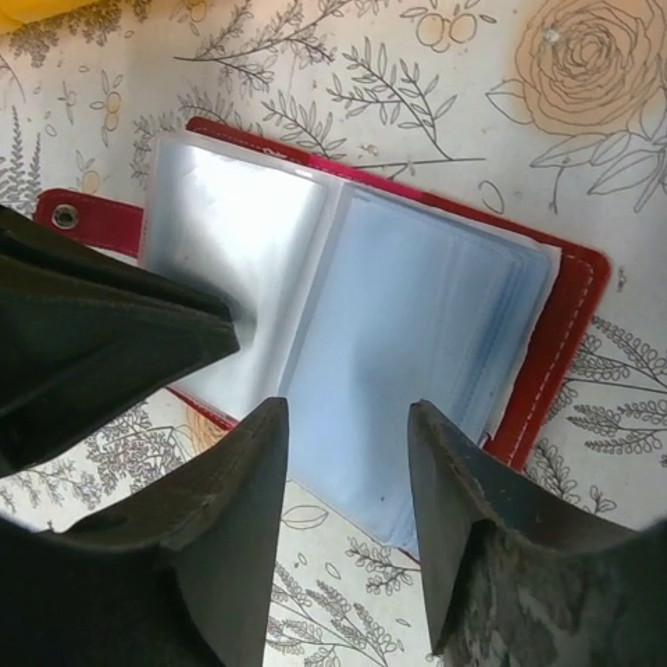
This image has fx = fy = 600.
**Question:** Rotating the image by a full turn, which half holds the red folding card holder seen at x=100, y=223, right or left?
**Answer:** Left.

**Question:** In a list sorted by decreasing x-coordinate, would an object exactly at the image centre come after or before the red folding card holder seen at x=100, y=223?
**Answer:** Before.

